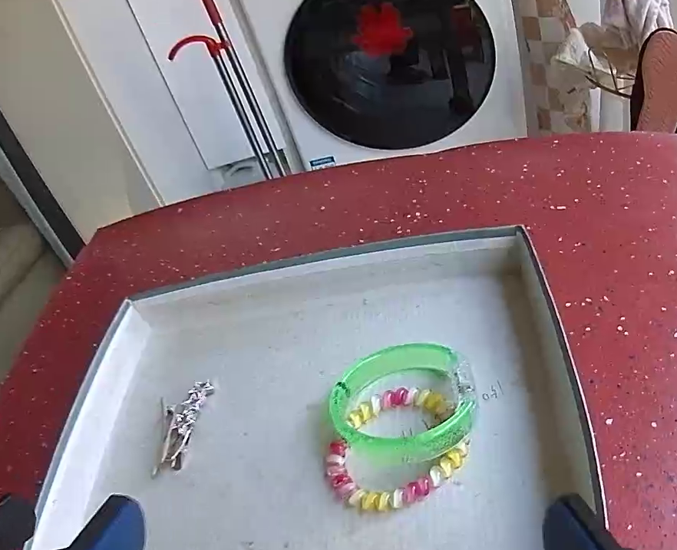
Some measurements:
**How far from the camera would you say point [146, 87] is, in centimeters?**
103.0

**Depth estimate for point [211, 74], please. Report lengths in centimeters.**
111.8

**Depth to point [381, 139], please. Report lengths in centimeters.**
120.6

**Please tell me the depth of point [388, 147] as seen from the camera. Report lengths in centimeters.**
122.1

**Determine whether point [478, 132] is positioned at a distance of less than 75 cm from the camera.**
no

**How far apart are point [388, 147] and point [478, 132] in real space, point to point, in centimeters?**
23.9

